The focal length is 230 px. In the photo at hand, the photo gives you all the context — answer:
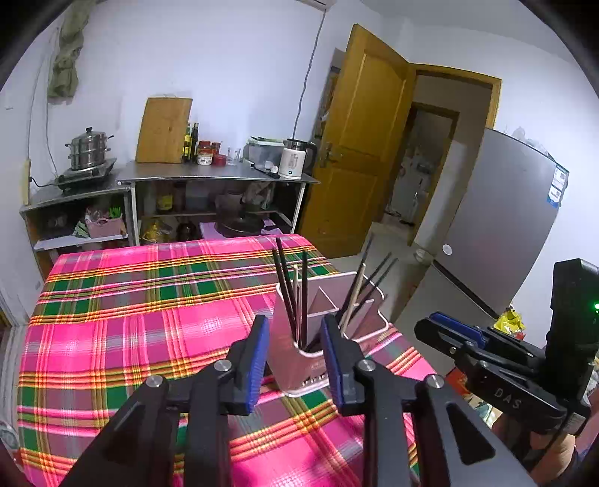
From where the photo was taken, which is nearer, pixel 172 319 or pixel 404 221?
pixel 172 319

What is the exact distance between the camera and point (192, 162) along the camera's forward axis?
128.1 cm

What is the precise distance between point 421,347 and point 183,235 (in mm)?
1762

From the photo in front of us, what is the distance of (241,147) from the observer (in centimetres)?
146.8

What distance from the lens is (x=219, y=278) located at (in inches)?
18.56

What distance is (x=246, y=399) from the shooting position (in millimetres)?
67

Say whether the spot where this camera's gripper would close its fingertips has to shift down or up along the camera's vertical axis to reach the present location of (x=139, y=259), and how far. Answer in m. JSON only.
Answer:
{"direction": "up", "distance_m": 0.042}

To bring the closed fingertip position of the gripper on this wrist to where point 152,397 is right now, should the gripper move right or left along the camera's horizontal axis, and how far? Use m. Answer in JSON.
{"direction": "left", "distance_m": 0.049}

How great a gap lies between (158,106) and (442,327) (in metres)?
1.644

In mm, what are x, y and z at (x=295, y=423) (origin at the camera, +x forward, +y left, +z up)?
(257, 2, -219)

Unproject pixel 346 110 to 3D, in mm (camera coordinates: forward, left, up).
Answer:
(1292, -340, 1030)

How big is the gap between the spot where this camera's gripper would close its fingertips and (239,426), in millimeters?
221

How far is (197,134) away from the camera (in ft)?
4.044

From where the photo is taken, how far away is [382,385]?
0.215 ft

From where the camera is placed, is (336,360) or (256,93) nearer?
(336,360)

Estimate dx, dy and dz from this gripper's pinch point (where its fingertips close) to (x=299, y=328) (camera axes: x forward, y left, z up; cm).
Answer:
(11.0, -0.3, -3.7)

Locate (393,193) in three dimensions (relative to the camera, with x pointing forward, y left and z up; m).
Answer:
(3.407, -1.579, 1.125)

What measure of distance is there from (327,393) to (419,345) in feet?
3.964

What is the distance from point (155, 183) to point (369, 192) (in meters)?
1.675

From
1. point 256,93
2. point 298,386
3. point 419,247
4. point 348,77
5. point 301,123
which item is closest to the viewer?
point 298,386

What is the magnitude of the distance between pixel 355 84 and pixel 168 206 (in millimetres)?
1502

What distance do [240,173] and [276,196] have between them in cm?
54.7

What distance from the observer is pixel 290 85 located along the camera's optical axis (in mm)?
1340

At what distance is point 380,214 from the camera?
131.02 inches

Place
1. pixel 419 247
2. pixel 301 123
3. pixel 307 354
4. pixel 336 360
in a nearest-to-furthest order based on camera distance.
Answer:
pixel 336 360 → pixel 307 354 → pixel 301 123 → pixel 419 247

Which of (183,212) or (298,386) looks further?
(183,212)

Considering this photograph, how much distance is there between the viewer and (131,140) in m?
1.039
